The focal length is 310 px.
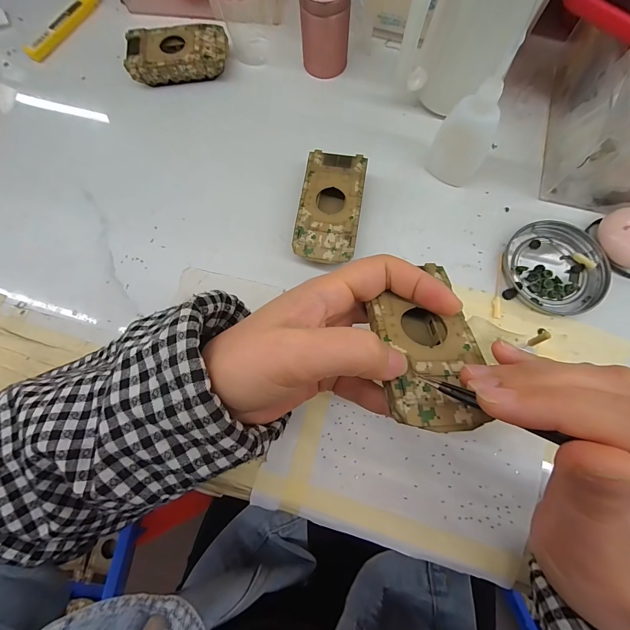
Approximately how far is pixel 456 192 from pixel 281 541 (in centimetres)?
40.2

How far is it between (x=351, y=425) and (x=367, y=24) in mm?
378

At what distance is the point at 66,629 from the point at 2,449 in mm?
99

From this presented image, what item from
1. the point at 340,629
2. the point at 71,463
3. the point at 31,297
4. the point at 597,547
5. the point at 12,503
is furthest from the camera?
the point at 31,297

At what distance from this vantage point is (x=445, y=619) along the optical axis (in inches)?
13.25

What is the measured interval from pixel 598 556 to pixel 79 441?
0.218 metres

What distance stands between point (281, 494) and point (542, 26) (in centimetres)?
51.6

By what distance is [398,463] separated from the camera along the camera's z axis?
226 mm

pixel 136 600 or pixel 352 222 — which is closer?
pixel 136 600

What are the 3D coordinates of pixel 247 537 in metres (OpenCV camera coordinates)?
(-0.079, 0.262, 0.367)

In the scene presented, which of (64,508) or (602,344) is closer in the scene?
(64,508)

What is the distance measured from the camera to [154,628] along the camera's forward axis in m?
0.166

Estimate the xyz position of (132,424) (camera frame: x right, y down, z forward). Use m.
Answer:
(-0.082, 0.049, 0.141)

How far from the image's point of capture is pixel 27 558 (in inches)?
7.12

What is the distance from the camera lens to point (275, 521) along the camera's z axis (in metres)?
0.356

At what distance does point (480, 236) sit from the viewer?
10.62 inches

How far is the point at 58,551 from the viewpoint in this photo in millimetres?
193

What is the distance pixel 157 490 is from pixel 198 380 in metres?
0.068

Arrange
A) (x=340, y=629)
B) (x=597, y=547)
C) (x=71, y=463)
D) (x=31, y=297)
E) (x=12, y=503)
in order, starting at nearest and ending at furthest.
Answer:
1. (x=597, y=547)
2. (x=71, y=463)
3. (x=12, y=503)
4. (x=340, y=629)
5. (x=31, y=297)

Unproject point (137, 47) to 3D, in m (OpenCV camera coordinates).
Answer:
(-0.170, -0.256, 0.300)

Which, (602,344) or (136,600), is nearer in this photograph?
(136,600)

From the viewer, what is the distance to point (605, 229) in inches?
9.93

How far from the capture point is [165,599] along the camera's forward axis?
183 millimetres
